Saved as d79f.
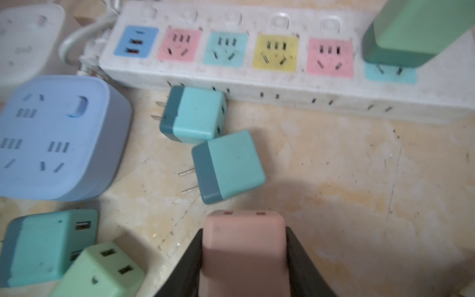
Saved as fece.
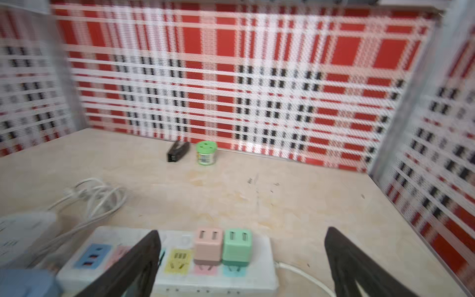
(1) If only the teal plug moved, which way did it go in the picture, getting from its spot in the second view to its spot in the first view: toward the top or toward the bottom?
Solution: Toward the top.
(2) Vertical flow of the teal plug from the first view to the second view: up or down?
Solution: Down.
